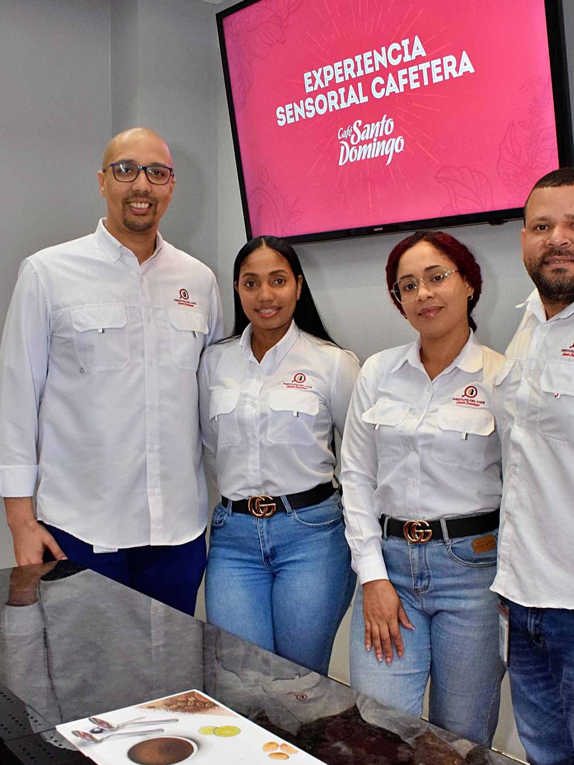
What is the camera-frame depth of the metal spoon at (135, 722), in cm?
129.9
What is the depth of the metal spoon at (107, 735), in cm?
125.3
